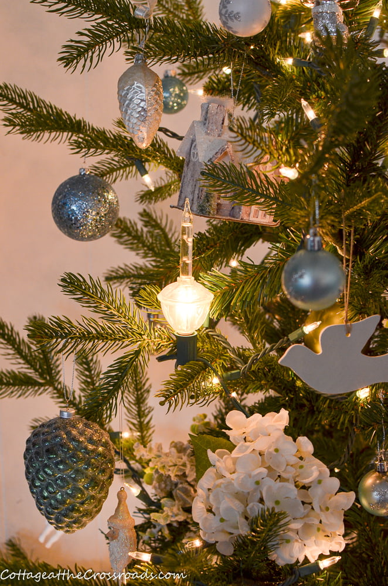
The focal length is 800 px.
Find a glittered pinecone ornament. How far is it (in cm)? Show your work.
Position in the image: (68, 470)
Edges: (67, 410), (71, 532)
Apparent size = √((71 - 67)² + (532 - 410)²) = 122 px
Actual size ≈ 9.8 cm
Depth = focal length × actual size / apparent size = 800 × 9.8 / 122 = 64.3 cm
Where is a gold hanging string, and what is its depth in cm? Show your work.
Position in the image: (121, 442)
Edges: (121, 398), (123, 489)
Apparent size = √((123 - 121)² + (489 - 398)²) = 91 px
Actual size ≈ 9.0 cm
Depth = focal length × actual size / apparent size = 800 × 9.0 / 91 = 79.1 cm
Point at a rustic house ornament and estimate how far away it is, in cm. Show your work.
Position in the image: (213, 151)
Edges: (201, 105), (227, 219)
Apparent size = √((227 - 201)² + (219 - 105)²) = 117 px
Actual size ≈ 9.7 cm
Depth = focal length × actual size / apparent size = 800 × 9.7 / 117 = 66.3 cm
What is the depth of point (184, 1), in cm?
83.8
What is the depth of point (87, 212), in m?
0.770
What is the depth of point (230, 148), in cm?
65.8
